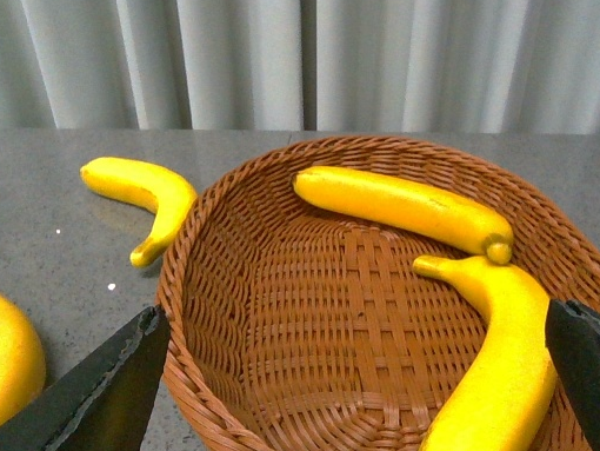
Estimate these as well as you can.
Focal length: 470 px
**Question:** By what amount is the point at (x=135, y=11) deeper than the point at (x=7, y=314)? (in mm) A rough figure will do. Tell me briefly.
**Answer:** About 305 mm.

**Question:** I want to know how far the point at (x=585, y=99) is from the camera. (in mm) A rough figure will do. Tell me briefly.
**Answer:** About 616 mm.

**Question:** Depth of the point at (x=595, y=45) from the viewer? (in mm) A rough figure will do. Answer in a sentence.
**Answer:** It's 578 mm away.

**Question:** From where this photo was taken, how far away is the point at (x=73, y=283)? (in mm) A rough figure will do. Answer in a sentence.
**Answer:** I'd estimate 366 mm.

**Question:** Say which is more distant from the camera: the point at (x=148, y=378) or the point at (x=348, y=240). Answer in a sentence.
**Answer:** That would be the point at (x=348, y=240).

